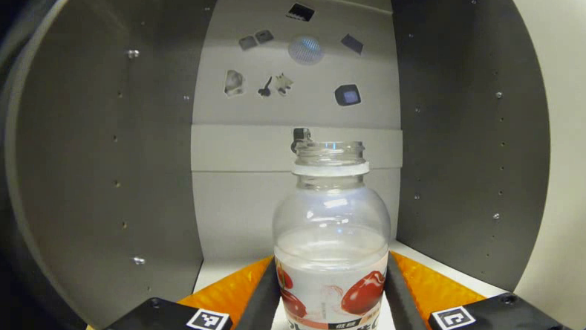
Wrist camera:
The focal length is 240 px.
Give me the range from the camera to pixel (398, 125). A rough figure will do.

Approximately 39 cm.

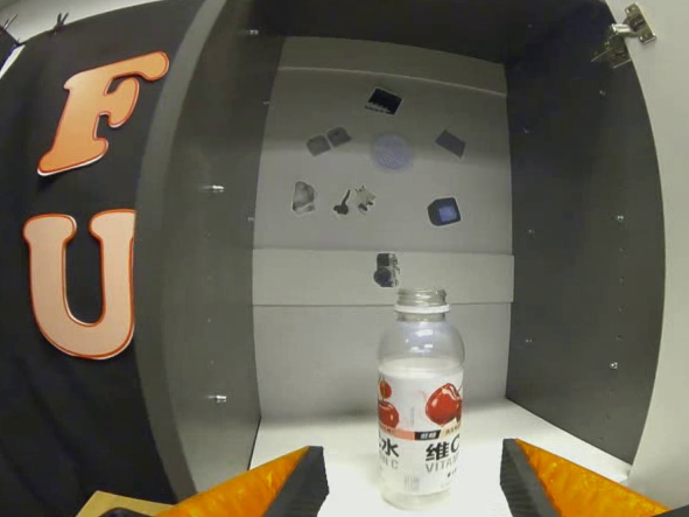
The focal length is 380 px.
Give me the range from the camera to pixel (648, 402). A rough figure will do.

Approximately 20 cm.

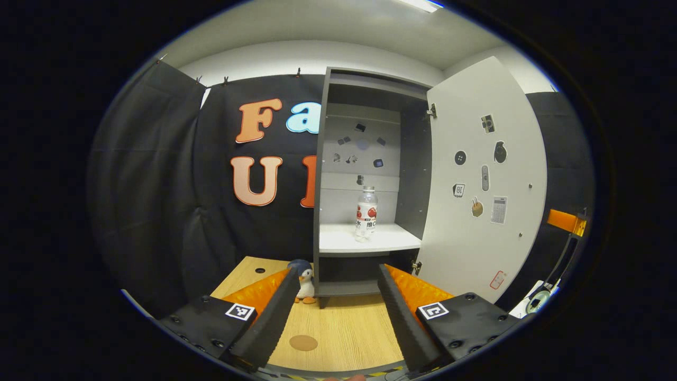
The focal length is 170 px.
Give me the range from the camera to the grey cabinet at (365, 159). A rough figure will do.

Approximately 79 cm.

